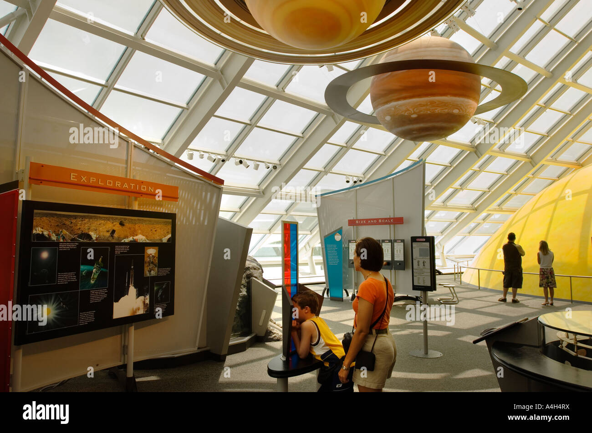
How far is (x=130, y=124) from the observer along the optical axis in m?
11.2

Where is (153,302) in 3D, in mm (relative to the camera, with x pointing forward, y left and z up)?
(4977, 1820, -1098)

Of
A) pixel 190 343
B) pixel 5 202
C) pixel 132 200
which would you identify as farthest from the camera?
pixel 190 343

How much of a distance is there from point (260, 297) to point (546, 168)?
21.5 meters

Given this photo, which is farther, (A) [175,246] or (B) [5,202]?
(A) [175,246]

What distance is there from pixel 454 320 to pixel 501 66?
34.3 feet

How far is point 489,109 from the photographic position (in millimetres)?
4324

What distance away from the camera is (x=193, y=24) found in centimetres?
275

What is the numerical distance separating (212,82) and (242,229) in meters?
5.95

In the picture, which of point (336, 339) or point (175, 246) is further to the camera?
point (175, 246)

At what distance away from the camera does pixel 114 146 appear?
470 cm

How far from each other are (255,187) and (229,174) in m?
1.41

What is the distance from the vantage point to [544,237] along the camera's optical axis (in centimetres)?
1381

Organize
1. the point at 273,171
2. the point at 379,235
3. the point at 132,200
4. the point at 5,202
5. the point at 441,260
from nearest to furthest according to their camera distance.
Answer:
1. the point at 5,202
2. the point at 132,200
3. the point at 379,235
4. the point at 273,171
5. the point at 441,260

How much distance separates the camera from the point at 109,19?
841cm

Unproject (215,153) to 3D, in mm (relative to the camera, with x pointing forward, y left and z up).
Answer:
(13469, 2782, 2168)

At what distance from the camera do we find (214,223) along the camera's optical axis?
6.03m

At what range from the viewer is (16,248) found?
361 cm

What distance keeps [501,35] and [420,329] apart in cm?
999

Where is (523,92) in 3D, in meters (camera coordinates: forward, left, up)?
(3.96, -2.32, 1.26)

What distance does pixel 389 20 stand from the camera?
108 inches

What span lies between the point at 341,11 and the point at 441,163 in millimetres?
17706

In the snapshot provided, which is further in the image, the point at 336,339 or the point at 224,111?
the point at 224,111
